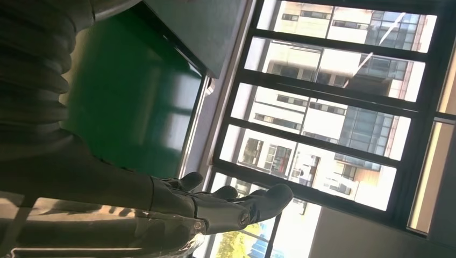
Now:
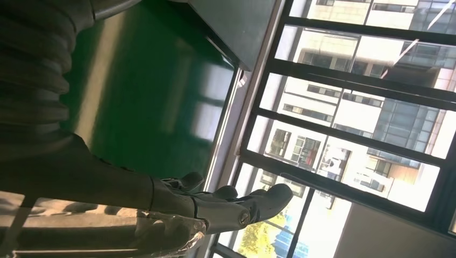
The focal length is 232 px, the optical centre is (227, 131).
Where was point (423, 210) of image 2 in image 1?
[384, 209]
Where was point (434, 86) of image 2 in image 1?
[388, 95]
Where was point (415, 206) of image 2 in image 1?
[377, 206]
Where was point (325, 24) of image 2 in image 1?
[291, 37]
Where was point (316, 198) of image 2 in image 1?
[289, 204]
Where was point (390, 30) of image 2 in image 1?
[349, 44]
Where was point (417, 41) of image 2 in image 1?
[371, 54]
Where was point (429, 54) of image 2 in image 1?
[383, 67]
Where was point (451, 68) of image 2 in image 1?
[401, 79]
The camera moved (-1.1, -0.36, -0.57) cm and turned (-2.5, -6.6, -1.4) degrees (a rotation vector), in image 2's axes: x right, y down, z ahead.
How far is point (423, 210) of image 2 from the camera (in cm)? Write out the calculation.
Same point in image 1: (384, 209)
Lens distortion: small
Without the rotation = (384, 209) rotated by (2.5, 6.6, 1.4) degrees = (422, 209)
Disparity in x = 422 - 423 = -1 px, too small to triangulate
Depth by eye ≈ 212.4 cm
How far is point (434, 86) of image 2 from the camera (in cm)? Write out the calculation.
Same point in image 1: (388, 95)
Lens distortion: small
Without the rotation = (388, 95) rotated by (2.5, 6.6, 1.4) degrees = (434, 85)
Disparity in y = 85 - 86 = -1 px, too small to triangulate
Depth by eye ≈ 222.1 cm
